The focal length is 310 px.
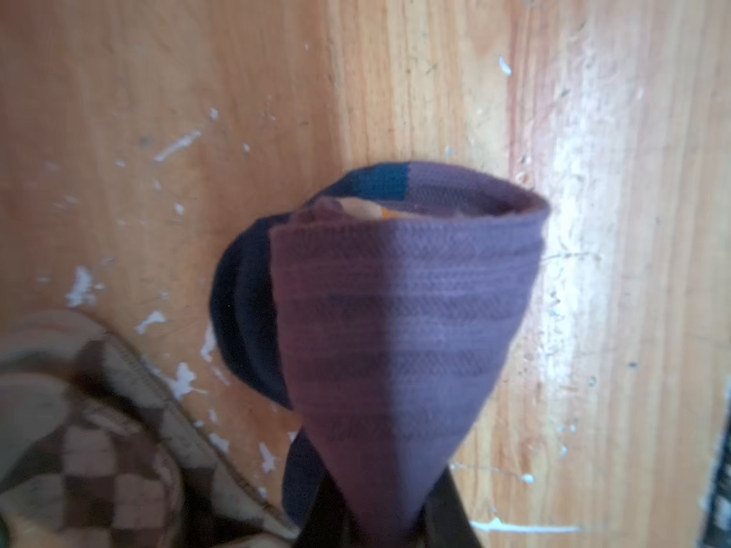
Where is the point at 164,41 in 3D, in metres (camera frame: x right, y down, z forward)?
(-0.065, -0.071, 0.101)

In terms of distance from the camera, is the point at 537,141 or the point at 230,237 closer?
the point at 537,141

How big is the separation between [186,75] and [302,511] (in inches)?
5.15

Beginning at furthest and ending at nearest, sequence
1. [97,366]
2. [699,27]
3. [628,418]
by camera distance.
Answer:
1. [97,366]
2. [628,418]
3. [699,27]

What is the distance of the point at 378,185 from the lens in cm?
9.3

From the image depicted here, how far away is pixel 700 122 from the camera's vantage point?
7.6 centimetres

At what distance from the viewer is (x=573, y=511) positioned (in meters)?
0.111

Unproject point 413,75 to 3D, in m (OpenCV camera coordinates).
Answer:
(0.014, -0.055, 0.088)

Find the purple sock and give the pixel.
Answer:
(405, 308)

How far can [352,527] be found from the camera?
0.215 ft

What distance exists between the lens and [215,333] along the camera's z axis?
0.112m

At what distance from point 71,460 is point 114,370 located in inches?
1.93

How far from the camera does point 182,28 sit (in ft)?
0.325

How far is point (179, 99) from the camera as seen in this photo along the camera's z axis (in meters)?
0.105

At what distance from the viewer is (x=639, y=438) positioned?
0.327 feet

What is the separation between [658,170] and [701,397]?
0.069 metres

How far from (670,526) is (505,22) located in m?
0.165

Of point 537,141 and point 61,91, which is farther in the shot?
point 61,91
